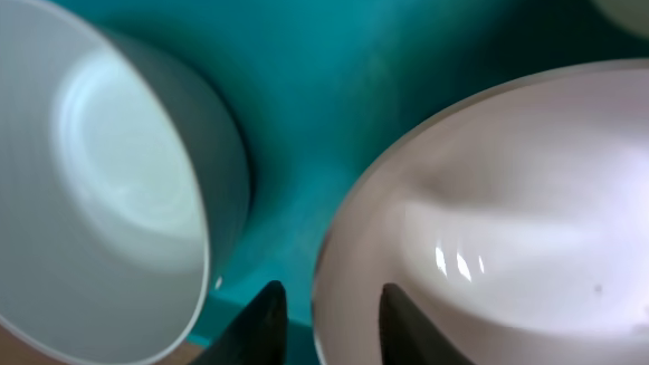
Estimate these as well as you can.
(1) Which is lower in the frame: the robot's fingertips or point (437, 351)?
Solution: Point (437, 351)
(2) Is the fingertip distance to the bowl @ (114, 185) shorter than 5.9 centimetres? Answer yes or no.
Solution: No
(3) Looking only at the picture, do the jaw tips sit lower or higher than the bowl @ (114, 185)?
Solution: Lower
